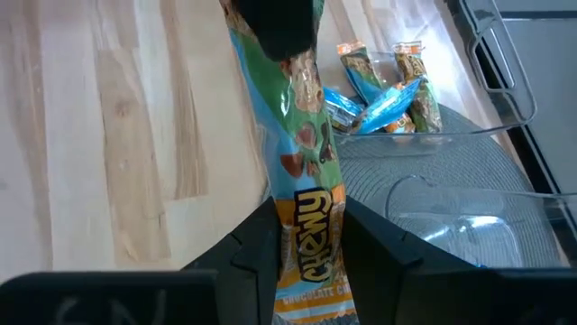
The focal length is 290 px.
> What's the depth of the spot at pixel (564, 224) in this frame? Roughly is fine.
37cm
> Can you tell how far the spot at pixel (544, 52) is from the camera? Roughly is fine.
190cm
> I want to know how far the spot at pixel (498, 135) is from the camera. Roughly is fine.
40cm
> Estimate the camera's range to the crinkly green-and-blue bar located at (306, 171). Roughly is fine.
8cm
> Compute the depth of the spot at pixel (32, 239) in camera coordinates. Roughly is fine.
23cm
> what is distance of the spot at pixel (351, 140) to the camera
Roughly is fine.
34cm
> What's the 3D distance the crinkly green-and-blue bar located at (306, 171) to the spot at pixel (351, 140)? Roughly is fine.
26cm
